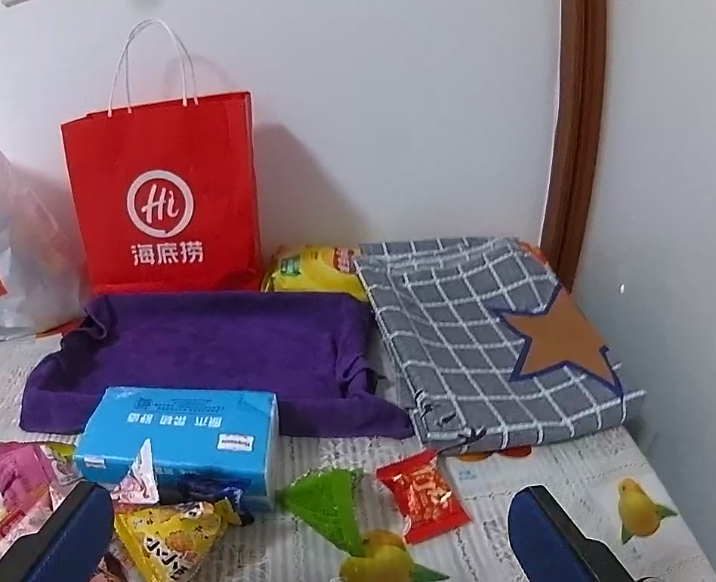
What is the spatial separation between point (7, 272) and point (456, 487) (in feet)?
1.845

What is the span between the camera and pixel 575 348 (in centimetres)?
48.7

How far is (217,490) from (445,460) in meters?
0.201

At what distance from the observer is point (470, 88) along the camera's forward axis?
0.627m

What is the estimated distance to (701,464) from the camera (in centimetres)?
41.7

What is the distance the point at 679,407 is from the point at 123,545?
0.611 m

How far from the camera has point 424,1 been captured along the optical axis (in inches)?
22.06

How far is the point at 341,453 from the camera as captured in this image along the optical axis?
15.24 inches

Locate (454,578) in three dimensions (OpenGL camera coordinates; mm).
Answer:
(73, -199, -279)

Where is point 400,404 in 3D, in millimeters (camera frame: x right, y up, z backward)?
(41, -107, -431)

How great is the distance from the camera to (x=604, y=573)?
0.067 meters

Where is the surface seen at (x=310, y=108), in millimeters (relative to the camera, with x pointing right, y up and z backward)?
(-61, 254, -609)

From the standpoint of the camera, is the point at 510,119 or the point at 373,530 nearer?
the point at 373,530

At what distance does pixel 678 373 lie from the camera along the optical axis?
18.85 inches

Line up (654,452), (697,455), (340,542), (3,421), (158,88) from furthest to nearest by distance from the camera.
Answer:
(158,88)
(654,452)
(697,455)
(3,421)
(340,542)

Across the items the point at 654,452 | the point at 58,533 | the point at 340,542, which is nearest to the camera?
the point at 58,533

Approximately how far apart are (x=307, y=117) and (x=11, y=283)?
17.76 inches

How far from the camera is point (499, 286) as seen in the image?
0.587m

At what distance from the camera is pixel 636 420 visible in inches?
21.67

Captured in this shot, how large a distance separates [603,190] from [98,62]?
29.34 inches

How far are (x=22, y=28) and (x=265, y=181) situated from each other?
453 mm

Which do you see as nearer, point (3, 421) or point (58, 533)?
point (58, 533)
